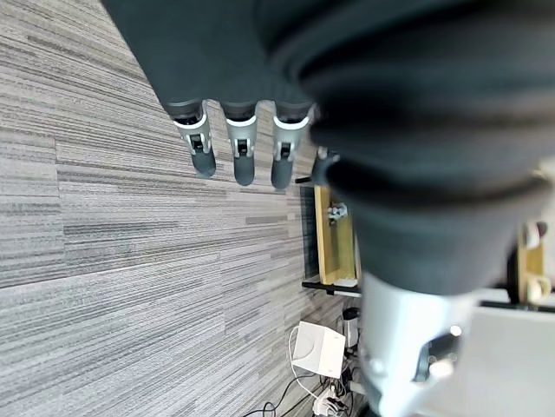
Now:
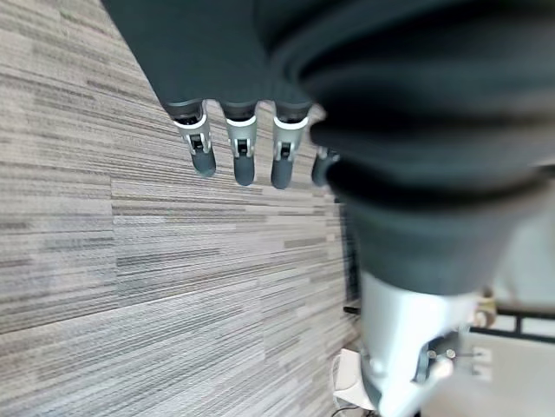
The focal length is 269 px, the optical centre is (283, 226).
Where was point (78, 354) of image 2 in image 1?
[22, 323]
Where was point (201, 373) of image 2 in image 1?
[159, 343]
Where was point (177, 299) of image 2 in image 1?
[132, 270]
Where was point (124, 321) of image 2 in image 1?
[74, 290]
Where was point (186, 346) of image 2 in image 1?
[142, 317]
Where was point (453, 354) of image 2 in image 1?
on the gripper
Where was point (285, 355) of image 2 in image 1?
[245, 327]
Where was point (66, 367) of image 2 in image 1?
[9, 335]
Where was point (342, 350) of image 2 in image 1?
[300, 322]
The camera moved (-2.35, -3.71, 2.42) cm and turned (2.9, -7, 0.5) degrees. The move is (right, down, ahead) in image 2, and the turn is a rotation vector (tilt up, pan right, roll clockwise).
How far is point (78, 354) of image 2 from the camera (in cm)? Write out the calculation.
Same point in image 1: (22, 323)
Lens distortion: small
Corrected for the turn = (22, 323) rotated by (-2.9, 7, -0.5) degrees = (76, 330)
Disparity in y = 330 − 354 = -24 px
Pixels from centre = 330 − 226 = 104 px
Depth = (focal length × move down − pixels from centre × move ahead) ÷ disparity = (269 × (-3.71) − 104 × 2.42) ÷ (-24) = (-997.99 − 251.68) ÷ (-24) = -1249.67 ÷ (-24) = 52.1 cm
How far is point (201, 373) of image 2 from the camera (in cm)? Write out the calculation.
Same point in image 1: (159, 343)
Lens distortion: small
Corrected for the turn = (159, 343) rotated by (-2.9, 7, -0.5) degrees = (196, 355)
Disparity in y = 355 − 373 = -18 px
Pixels from centre = 355 − 226 = 129 px
Depth = (focal length × move down − pixels from centre × move ahead) ÷ disparity = (269 × (-3.71) − 129 × 2.42) ÷ (-18) = (-997.99 − 312.18) ÷ (-18) = -1310.17 ÷ (-18) = 72.8 cm
